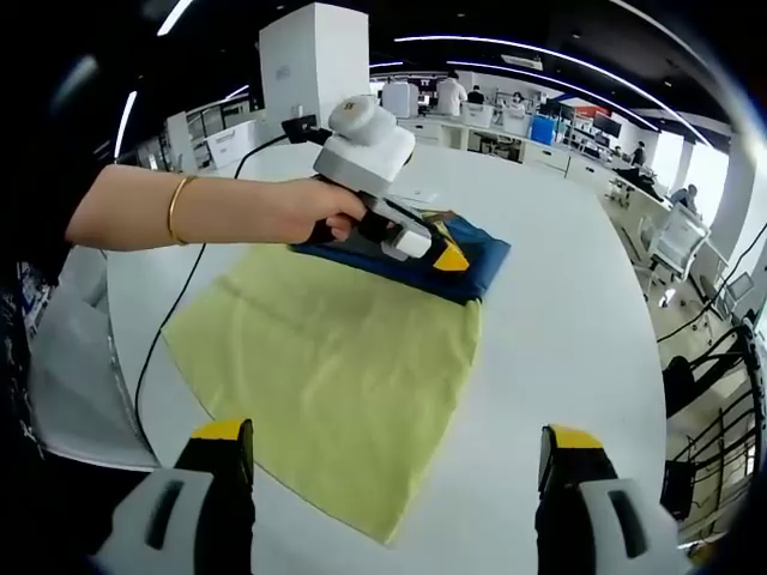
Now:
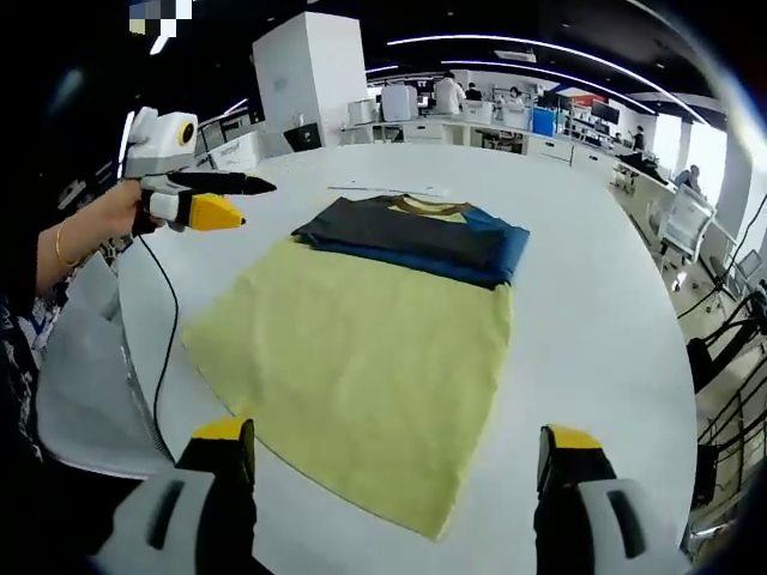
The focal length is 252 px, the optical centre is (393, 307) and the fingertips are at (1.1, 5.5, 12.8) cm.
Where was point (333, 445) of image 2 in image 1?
[297, 446]
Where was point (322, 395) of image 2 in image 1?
[291, 399]
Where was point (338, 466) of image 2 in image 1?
[300, 467]
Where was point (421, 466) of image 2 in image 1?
[376, 474]
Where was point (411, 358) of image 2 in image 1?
[376, 370]
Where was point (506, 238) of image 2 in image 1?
[485, 252]
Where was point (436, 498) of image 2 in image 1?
[387, 506]
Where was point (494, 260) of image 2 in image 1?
[469, 274]
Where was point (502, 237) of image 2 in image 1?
[481, 250]
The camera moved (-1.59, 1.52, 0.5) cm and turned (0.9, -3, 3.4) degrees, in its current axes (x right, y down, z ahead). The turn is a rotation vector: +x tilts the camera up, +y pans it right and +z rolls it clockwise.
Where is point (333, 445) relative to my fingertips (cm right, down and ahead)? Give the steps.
In image 1: (297, 446)
Lens distortion: too large to triangulate
Depth: about 16.0 cm
Right of the camera: about -4.3 cm
Down from the camera: about 10.0 cm
Offset = (right, down, depth) - fingertips = (-4.3, 10.0, 16.0) - (1.1, 5.5, 12.8) = (-5.4, 4.5, 3.2) cm
Would the fingertips close on that exact spot? no
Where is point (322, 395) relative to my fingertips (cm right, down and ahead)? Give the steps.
In image 1: (291, 399)
Lens distortion: too large to triangulate
Depth: about 19.0 cm
Right of the camera: about -5.7 cm
Down from the camera: about 7.2 cm
Offset = (right, down, depth) - fingertips = (-5.7, 7.2, 19.0) - (1.1, 5.5, 12.8) = (-6.8, 1.7, 6.2) cm
Would the fingertips close on that exact spot? no
